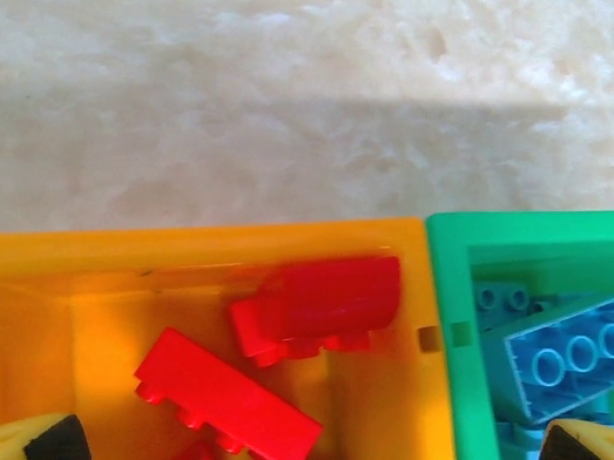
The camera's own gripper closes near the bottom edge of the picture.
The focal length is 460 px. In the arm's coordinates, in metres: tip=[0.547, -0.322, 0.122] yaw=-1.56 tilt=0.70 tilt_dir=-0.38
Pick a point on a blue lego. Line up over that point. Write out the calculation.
Blue lego: pixel (552, 360)
Going straight down, the gripper lands at: (254, 408)
Gap right in the image ≈ 0.102 m
Gap up in the image ≈ 0.015 m
Image right, in the arm's axes = (cos(yaw), sin(yaw)) = (cos(-1.56), sin(-1.56)) = (0.011, -1.000)
Image up, in the arm's axes = (-sin(yaw), cos(yaw)) = (1.000, 0.011)
Move = gap right * image right + gap up * image up = 0.102 * (0.011, -1.000) + 0.015 * (1.000, 0.011) = (0.016, -0.102) m
New position = tip + move = (0.547, -0.322) + (0.016, -0.102) = (0.563, -0.424) m
Length of the move = sqrt(0.016^2 + (-0.102)^2) = 0.103 m
Lined up before the move (within 0.02 m)? 0.103 >= 0.02, so no
